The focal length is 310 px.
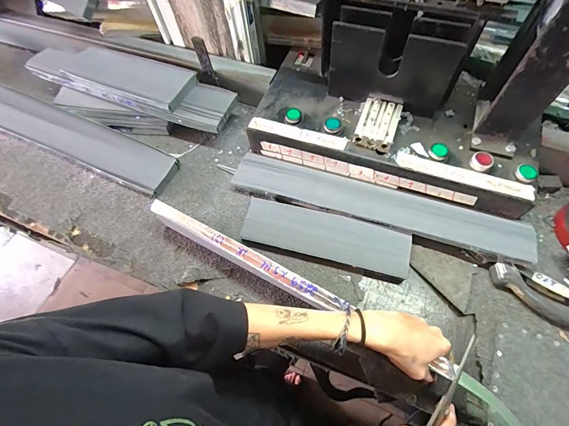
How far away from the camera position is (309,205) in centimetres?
52.6

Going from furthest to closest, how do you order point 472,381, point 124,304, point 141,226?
point 141,226 → point 472,381 → point 124,304

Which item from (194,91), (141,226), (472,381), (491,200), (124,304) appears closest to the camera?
(124,304)

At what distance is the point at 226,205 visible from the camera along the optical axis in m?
0.560

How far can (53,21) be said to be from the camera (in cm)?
66.1

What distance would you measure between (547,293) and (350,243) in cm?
28.8

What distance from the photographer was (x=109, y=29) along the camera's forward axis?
64.1cm

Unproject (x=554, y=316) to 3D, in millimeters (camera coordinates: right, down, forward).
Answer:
(369, 142, 428)

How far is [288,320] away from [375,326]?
99 millimetres

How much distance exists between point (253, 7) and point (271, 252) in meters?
0.426

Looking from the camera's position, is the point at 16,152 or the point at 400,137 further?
the point at 16,152

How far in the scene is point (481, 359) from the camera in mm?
425

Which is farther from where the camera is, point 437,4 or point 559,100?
point 559,100

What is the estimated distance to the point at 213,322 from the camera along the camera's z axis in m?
0.352

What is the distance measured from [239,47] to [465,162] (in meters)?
0.443

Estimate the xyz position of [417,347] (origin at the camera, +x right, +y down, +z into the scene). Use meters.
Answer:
(0.150, 0.152, 0.353)

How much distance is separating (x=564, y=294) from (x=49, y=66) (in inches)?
38.81

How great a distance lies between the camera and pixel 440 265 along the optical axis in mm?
481

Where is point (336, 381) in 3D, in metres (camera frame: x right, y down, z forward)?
(0.163, 0.527, 0.975)

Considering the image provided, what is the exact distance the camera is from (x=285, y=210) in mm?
529

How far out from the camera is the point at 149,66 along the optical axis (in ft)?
1.991

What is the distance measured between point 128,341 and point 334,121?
418 mm
